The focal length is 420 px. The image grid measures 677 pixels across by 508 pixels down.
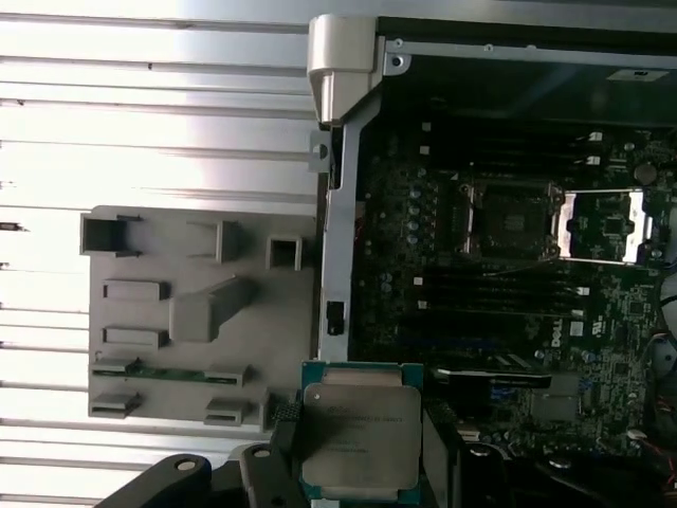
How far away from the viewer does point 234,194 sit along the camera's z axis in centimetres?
40.3

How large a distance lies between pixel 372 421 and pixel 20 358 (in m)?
0.433

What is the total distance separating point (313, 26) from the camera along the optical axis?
0.766ft

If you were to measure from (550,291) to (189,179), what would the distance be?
356 mm

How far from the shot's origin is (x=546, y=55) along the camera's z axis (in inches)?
9.00

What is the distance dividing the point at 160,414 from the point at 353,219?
1.012ft

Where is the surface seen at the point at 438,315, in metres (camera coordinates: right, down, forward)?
(0.093, 0.053, 0.388)

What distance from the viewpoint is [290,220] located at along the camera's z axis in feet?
1.308

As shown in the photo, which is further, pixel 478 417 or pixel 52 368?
pixel 52 368

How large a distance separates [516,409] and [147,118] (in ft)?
1.474

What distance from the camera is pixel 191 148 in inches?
15.79

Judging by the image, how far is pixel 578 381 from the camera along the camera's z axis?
1.272ft

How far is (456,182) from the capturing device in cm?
38.1

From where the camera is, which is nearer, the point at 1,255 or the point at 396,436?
the point at 396,436

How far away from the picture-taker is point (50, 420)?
42.3 cm

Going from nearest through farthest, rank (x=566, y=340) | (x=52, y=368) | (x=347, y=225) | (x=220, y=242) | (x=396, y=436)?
(x=396, y=436) < (x=347, y=225) < (x=220, y=242) < (x=566, y=340) < (x=52, y=368)

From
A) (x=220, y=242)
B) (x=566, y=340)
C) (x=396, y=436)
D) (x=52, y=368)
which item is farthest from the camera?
(x=52, y=368)

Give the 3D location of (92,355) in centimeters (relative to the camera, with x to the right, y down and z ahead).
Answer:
(-24.3, 9.5, 40.9)

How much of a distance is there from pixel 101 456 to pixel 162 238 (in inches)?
9.29

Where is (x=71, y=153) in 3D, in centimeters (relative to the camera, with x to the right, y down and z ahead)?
(-26.0, -10.2, 40.3)

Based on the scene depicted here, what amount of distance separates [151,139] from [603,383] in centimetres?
49.1

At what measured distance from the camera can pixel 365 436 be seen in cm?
14.7

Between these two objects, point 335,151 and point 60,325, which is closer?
point 335,151
